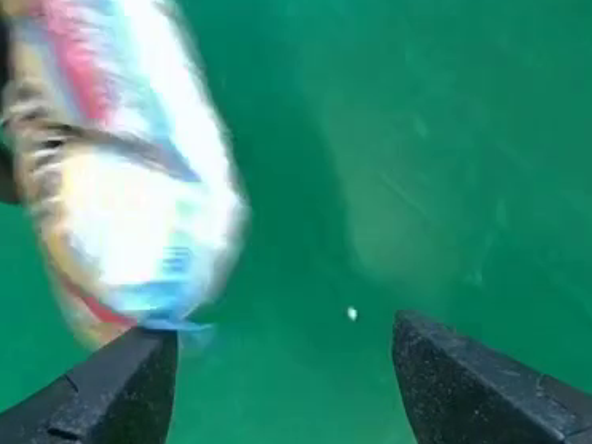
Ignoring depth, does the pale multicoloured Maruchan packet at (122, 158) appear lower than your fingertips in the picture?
No.

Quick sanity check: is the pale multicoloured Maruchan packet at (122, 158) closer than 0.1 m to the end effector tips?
Yes.

